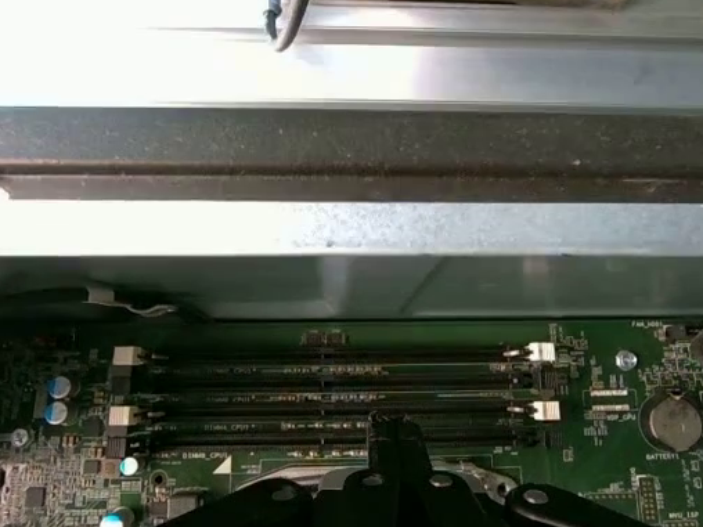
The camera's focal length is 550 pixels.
### Using depth, how far is the spot at pixel (327, 347) from the spot at pixel (533, 303)?
3.1 inches.

### Is the spot at pixel (247, 404) in excess of 5 inches from the lens?
Yes.

### Who's farther from the camera here, the spot at pixel (599, 241) or the spot at pixel (327, 347)?
The spot at pixel (327, 347).

### Could you check if the spot at pixel (422, 145) is closer to the camera than 1 inch?
No.

### So how far away from us is the spot at pixel (568, 58) in this picture?
10.4 inches.

### ok so the spot at pixel (263, 156) and the spot at pixel (533, 303), which one is further away from the camera in this shot
The spot at pixel (533, 303).

